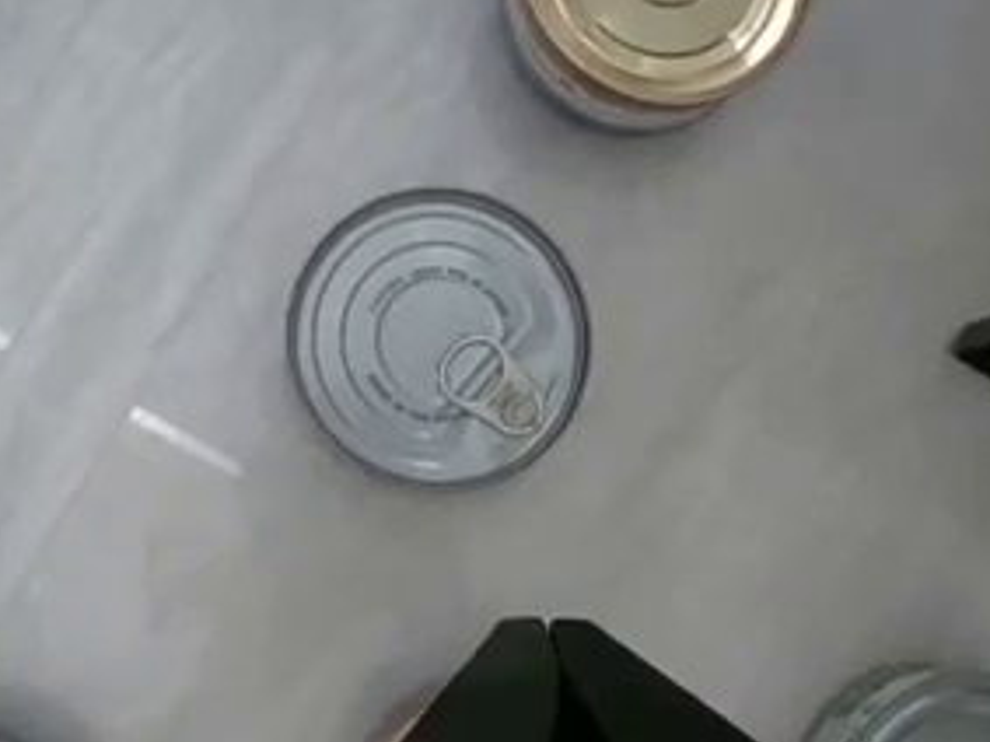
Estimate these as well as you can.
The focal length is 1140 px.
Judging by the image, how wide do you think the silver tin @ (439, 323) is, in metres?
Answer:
0.085
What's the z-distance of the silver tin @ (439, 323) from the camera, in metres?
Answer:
0.319
